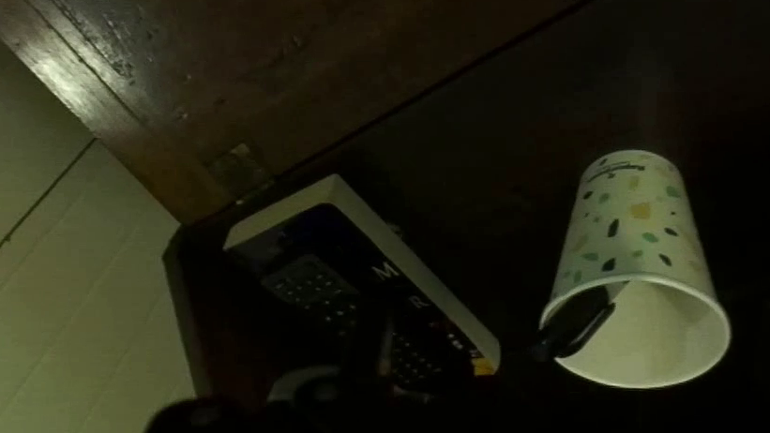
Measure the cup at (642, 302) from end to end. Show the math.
Real size ≈ 12.4 cm
Opposite edges: (618, 387), (680, 173)
Size in the image = √((680 - 618)² + (387 - 173)²) = 223 px
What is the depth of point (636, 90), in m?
0.365
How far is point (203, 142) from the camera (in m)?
0.456
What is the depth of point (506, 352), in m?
0.546
